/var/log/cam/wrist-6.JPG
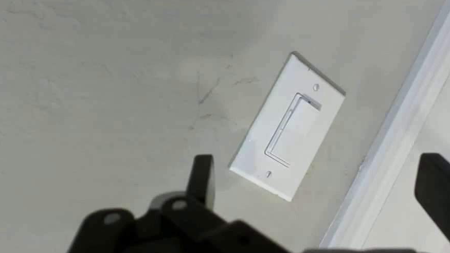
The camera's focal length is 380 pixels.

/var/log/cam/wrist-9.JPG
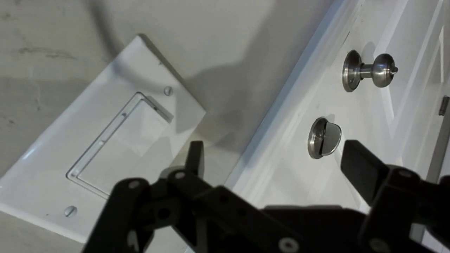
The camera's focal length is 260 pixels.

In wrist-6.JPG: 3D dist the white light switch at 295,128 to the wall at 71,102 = 19.4 centimeters
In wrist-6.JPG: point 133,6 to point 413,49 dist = 31.0 centimeters
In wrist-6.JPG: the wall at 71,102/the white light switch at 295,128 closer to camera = The wall
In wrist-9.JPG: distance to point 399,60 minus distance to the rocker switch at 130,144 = 46.3 centimeters
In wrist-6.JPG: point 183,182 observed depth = 32.7 centimeters
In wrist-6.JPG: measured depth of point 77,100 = 28.7 centimeters
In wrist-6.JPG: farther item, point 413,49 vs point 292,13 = Point 413,49
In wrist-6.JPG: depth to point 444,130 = 47.1 centimeters
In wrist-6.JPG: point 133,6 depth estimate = 29.3 centimeters
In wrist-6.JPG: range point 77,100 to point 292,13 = 20.1 centimeters
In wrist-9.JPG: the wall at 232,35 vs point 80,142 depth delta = 7.7 centimeters
